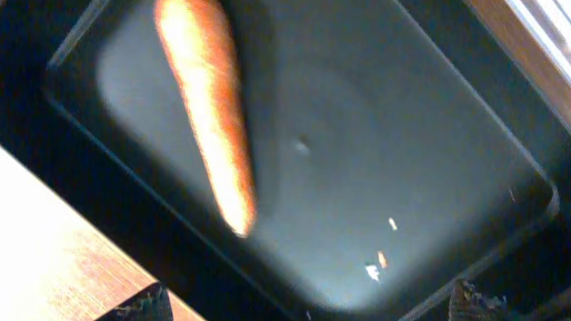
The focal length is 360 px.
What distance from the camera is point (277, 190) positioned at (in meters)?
0.205

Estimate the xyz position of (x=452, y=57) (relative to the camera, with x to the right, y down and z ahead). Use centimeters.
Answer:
(8.4, -5.2, 17.5)

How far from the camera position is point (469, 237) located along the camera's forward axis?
19.7 centimetres

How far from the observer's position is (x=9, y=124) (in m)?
0.181

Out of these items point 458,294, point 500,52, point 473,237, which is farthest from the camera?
point 473,237

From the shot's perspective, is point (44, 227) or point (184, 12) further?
point (44, 227)

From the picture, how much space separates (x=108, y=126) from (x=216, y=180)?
0.242 ft

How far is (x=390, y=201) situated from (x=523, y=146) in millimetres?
76

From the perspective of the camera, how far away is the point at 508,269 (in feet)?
0.611

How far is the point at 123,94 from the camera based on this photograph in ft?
0.663

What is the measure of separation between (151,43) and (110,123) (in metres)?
0.050

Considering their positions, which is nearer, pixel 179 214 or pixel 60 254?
pixel 179 214

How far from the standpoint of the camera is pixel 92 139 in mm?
210

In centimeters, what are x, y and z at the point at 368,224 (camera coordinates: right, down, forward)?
(4.8, 3.7, 20.3)

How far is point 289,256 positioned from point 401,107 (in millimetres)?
107

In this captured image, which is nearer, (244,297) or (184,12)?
(184,12)

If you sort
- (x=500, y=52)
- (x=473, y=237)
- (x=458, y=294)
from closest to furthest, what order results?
(x=458, y=294), (x=500, y=52), (x=473, y=237)

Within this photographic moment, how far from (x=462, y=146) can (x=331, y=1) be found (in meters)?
0.100

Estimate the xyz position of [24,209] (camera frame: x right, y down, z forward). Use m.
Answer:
(-0.159, 0.030, 0.232)

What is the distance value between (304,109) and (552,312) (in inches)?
7.53

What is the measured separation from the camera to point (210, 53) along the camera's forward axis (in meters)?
0.162

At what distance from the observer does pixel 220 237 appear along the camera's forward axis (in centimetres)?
21.6

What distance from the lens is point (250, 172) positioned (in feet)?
0.620
